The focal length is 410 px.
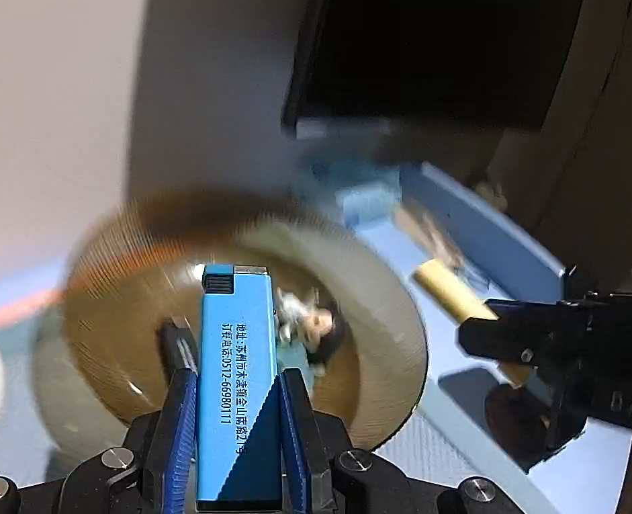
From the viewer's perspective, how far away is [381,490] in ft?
0.224

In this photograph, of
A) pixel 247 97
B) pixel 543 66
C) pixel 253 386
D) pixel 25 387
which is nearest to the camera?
pixel 253 386

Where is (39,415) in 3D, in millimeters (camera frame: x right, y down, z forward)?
(-181, 108, 216)

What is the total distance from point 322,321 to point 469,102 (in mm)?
379

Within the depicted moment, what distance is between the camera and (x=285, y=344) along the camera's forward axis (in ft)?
1.055

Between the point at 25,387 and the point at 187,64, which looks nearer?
the point at 25,387

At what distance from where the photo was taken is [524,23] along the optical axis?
1.626 feet

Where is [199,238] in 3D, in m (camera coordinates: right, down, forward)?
(-0.108, -0.017, 0.374)

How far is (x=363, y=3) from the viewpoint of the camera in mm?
278

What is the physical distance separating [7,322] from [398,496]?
0.322m

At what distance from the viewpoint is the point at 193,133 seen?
0.374 meters

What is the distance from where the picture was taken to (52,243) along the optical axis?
1.052 feet

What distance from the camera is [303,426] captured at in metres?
0.089

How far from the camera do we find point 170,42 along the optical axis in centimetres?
29.5

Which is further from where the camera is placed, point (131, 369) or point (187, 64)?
point (187, 64)

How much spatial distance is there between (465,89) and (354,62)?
238 mm

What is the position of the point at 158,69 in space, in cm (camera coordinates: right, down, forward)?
(-12.5, -16.0, 30.3)

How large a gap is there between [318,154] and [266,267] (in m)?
0.209

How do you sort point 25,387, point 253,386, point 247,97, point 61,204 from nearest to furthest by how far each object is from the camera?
point 253,386
point 25,387
point 61,204
point 247,97

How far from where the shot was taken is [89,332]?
0.233 metres

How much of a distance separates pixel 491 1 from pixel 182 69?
37.4 cm

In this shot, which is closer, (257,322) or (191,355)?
(257,322)
